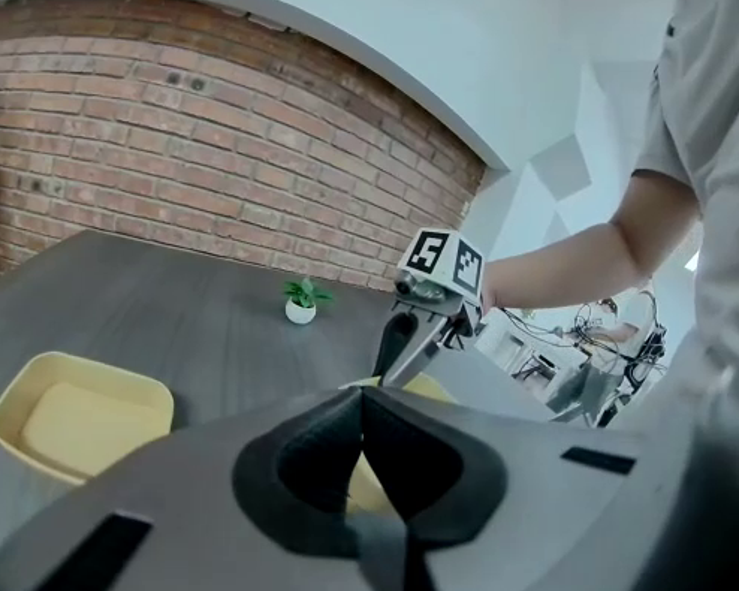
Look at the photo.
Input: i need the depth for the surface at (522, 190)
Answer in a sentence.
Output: Along the camera's viewing axis, the surface at (522, 190) is 75.7 centimetres out.
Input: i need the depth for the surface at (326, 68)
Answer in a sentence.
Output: Along the camera's viewing axis, the surface at (326, 68) is 44.9 centimetres out.
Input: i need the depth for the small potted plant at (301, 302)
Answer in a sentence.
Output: Along the camera's viewing axis, the small potted plant at (301, 302) is 42.8 centimetres out.
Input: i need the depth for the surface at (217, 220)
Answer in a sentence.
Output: Along the camera's viewing axis, the surface at (217, 220) is 52.6 centimetres out.
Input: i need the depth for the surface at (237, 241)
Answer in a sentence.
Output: Along the camera's viewing axis, the surface at (237, 241) is 57.7 centimetres out.
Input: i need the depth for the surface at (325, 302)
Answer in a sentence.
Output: Along the camera's viewing axis, the surface at (325, 302) is 59.9 centimetres out.
